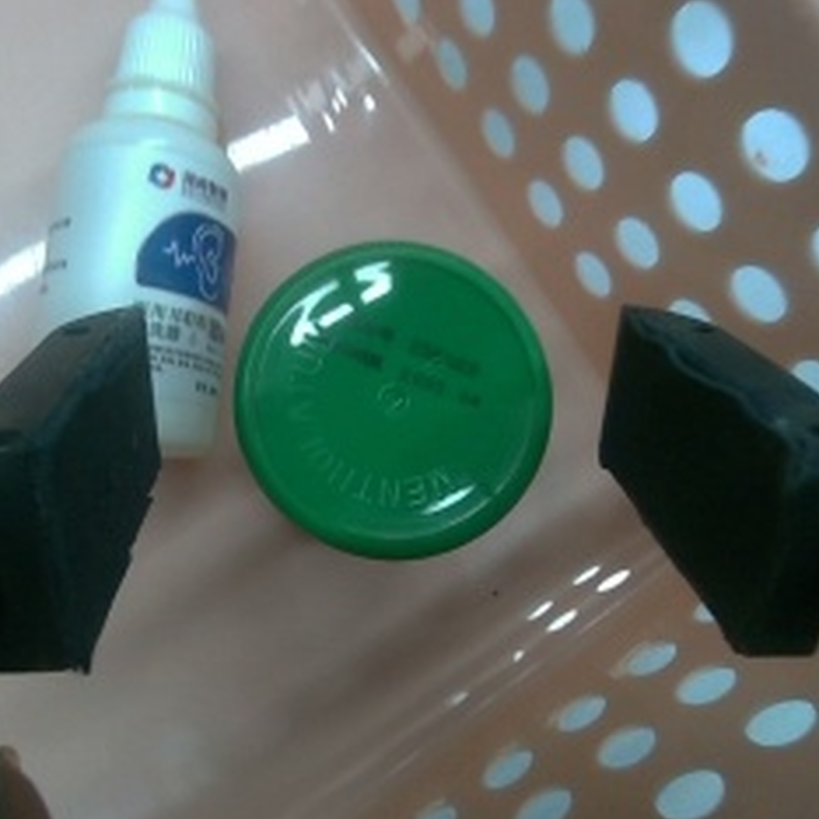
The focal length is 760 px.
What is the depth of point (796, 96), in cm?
8.1
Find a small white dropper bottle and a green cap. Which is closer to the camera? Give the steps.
Small white dropper bottle: at (155, 208), depth ≈ 11.8 cm
Green cap: at (393, 400), depth ≈ 9.5 cm
Comparison: 9.5 < 11.8
Closer: green cap
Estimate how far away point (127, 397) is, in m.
0.089
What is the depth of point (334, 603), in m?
0.144
